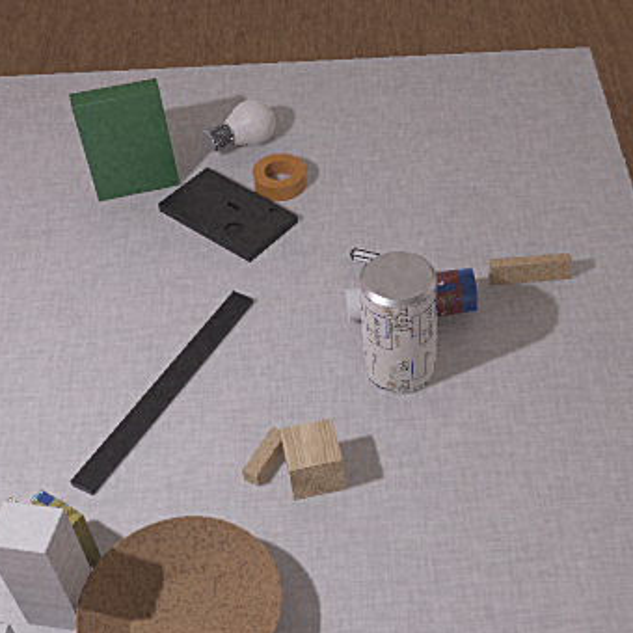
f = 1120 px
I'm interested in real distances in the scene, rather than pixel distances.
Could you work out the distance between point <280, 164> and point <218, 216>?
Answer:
9.9 centimetres
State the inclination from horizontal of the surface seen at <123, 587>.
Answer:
41°
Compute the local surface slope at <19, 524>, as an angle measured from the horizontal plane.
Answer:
0°
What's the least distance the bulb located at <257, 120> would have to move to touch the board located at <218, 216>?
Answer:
2.0 centimetres
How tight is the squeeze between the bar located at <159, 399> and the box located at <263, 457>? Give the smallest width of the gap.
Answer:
10.4 centimetres
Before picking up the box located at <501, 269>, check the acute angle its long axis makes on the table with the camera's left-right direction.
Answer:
3°
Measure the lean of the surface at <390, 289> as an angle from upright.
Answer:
89°
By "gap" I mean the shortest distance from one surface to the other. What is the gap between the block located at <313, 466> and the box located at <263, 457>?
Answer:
0.6 centimetres
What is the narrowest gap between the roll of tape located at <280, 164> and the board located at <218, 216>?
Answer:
0.7 centimetres
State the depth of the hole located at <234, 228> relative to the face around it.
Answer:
0.4 centimetres
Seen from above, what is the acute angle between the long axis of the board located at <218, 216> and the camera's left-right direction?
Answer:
40°
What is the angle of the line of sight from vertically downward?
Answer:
43°
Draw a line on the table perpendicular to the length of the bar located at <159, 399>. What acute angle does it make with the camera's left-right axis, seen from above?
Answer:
35°
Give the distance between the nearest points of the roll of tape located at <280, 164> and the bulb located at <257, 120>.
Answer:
3.1 centimetres
